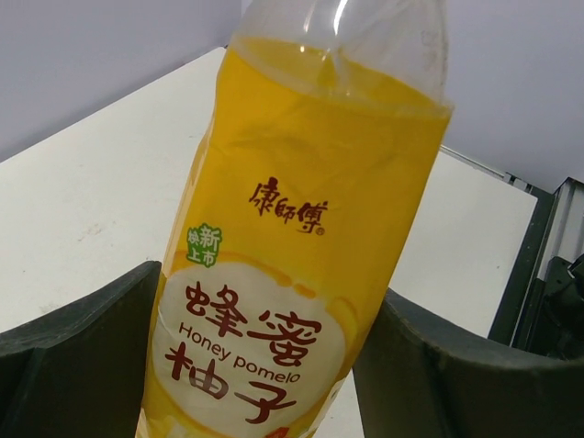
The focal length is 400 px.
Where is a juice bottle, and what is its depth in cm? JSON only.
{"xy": [318, 151], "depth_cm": 7.9}
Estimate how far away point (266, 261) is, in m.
0.085
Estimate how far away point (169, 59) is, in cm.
78.9
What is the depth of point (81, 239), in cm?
52.7
